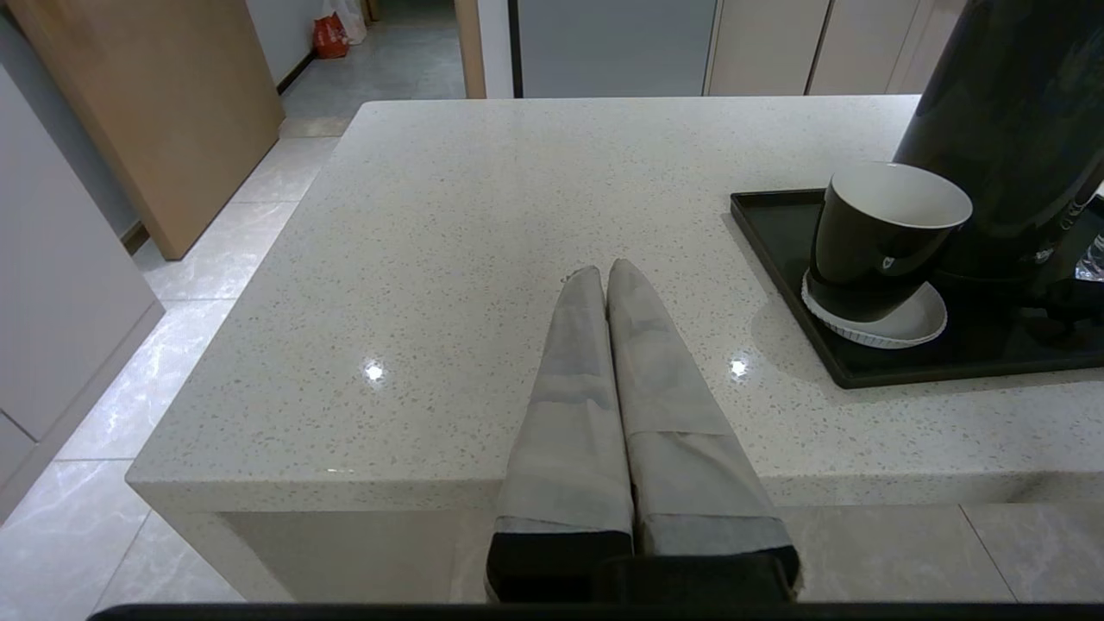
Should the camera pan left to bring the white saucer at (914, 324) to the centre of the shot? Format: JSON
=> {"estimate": "no"}
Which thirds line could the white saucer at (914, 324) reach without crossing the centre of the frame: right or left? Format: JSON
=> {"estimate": "right"}
